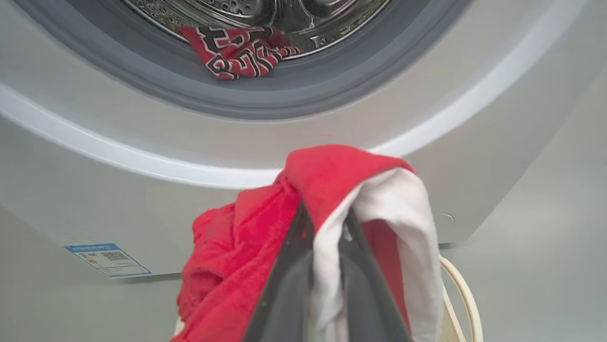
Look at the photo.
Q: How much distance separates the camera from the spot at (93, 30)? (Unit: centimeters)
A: 17.6 cm.
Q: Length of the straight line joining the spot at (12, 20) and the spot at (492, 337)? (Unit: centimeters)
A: 56.5 cm.
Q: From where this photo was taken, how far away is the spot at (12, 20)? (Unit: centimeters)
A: 16.4 cm.
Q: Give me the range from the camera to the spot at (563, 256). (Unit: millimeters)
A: 431 mm.
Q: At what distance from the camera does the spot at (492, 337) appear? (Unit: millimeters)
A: 364 mm.
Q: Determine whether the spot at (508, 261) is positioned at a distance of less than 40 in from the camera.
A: Yes.
